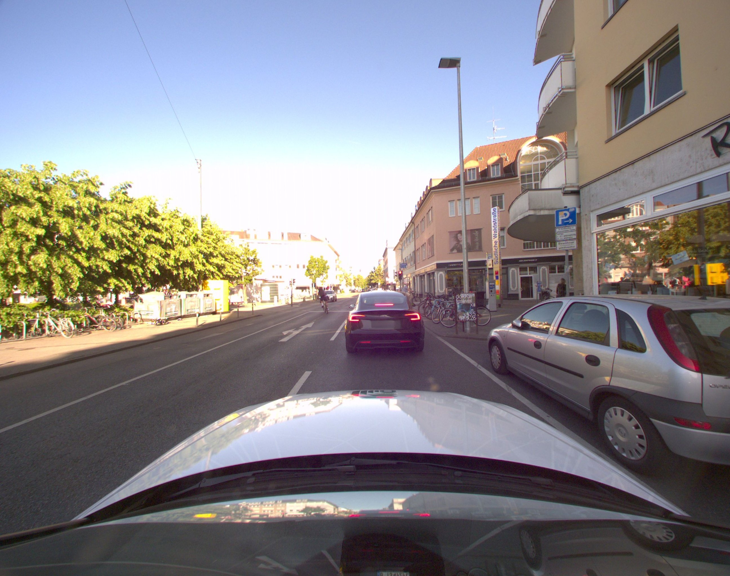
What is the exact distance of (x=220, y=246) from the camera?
20.1m

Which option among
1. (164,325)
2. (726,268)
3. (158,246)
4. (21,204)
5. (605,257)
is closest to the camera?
(726,268)

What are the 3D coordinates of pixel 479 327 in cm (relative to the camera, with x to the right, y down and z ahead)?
(378, 141, 948)

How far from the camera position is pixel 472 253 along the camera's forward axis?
26150 millimetres

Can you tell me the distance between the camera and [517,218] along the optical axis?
9.44 metres

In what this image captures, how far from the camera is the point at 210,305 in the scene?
18222 mm

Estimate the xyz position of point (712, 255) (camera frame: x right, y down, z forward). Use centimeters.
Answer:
(723, -64, 577)

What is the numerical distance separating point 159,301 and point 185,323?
5.40ft

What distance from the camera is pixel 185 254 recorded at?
1619 cm

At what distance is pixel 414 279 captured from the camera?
141 feet

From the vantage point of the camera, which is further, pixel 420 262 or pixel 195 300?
pixel 420 262

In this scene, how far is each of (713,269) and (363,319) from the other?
706 centimetres

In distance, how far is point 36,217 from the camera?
9.61m

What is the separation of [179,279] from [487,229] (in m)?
25.1

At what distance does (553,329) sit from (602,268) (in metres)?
6.81

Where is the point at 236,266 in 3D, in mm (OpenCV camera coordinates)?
(-10627, -1592, 21694)

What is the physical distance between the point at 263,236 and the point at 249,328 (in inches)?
2932

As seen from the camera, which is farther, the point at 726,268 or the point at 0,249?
the point at 0,249

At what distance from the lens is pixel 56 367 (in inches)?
259

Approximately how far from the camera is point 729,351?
2.01 meters

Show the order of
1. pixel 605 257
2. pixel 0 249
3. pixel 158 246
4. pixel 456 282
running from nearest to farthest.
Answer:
pixel 605 257, pixel 0 249, pixel 158 246, pixel 456 282

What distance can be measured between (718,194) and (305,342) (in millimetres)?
9497

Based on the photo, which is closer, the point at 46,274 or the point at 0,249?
the point at 0,249
